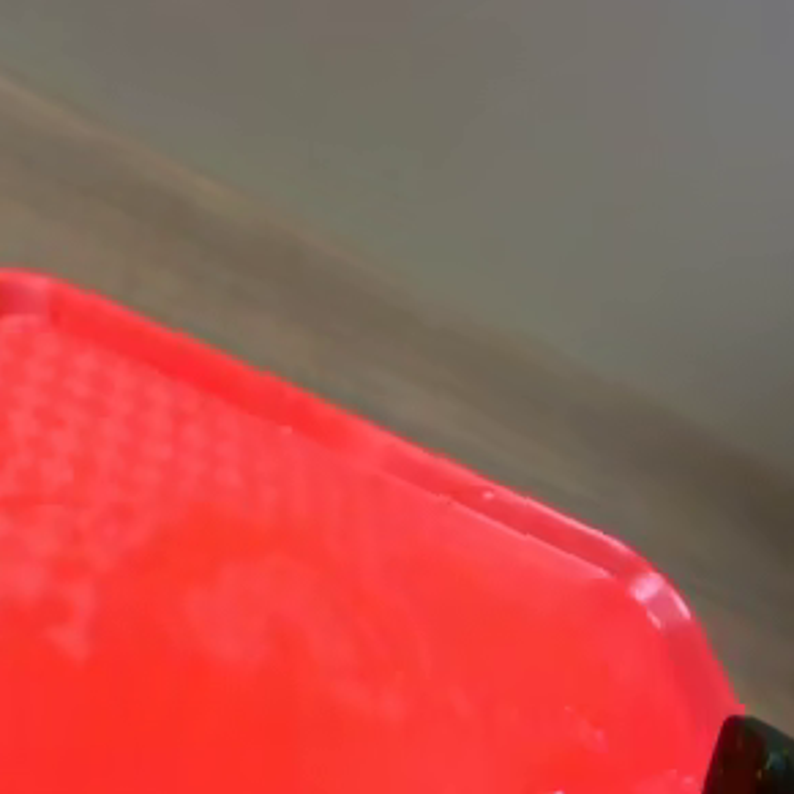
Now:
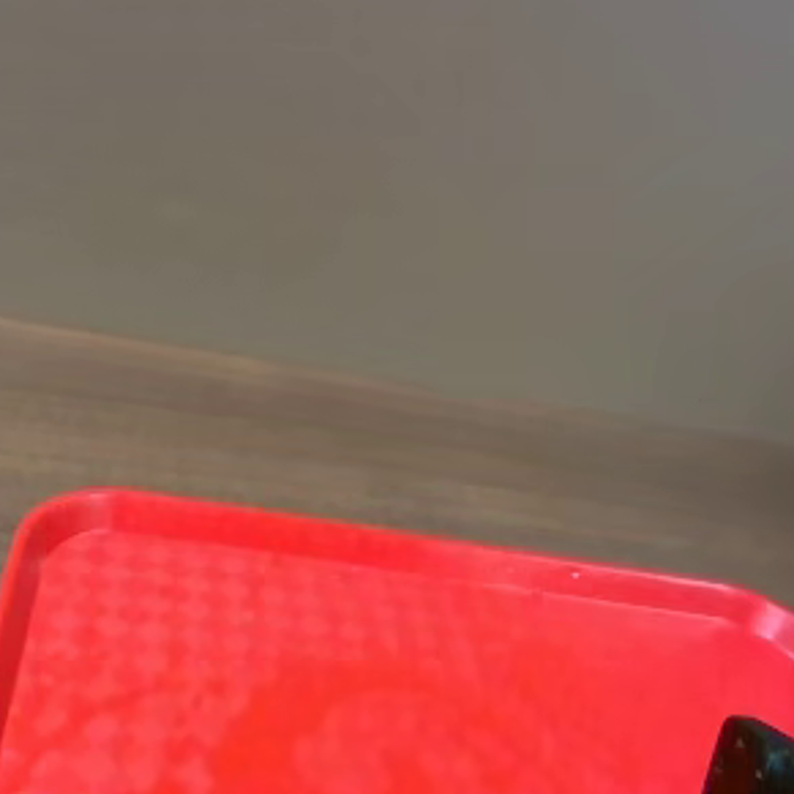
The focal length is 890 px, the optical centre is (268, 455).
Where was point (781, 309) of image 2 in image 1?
[742, 296]
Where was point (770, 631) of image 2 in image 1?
[644, 594]
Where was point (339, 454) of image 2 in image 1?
[289, 312]
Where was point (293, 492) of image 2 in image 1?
[235, 337]
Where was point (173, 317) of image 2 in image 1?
[152, 116]
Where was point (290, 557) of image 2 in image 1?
[220, 403]
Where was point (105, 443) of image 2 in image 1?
[51, 229]
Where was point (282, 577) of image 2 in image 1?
[207, 420]
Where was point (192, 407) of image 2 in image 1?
[150, 219]
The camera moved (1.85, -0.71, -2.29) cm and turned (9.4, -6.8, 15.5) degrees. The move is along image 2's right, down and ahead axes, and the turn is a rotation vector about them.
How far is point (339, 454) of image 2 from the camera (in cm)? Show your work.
Match in image 1: (289, 312)
Lens distortion: small
Corrected for the turn = (289, 312) rotated by (-9.4, 6.8, -15.5) degrees = (374, 442)
Disparity in x = 374 − 339 = 35 px
Pixels from centre = 374 − 268 = 106 px
Depth = (focal length × move right − pixels from centre × move ahead) / disparity = (890 × 1.85 − 106 × (-2.29)) / 35 = (1646.5 − (-242.74)) / 35 = 1889.24 / 35 = 54.0 cm
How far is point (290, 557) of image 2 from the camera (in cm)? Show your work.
Match in image 1: (220, 403)
Lens distortion: small
Corrected for the turn = (220, 403) rotated by (-9.4, 6.8, -15.5) degrees = (332, 548)
Disparity in x = 332 − 290 = 42 px
Pixels from centre = 332 − 268 = 64 px
Depth = (focal length × move right − pixels from centre × move ahead) / disparity = (890 × 1.85 − 64 × (-2.29)) / 42 = (1646.5 − (-146.56)) / 42 = 1793.06 / 42 = 42.7 cm
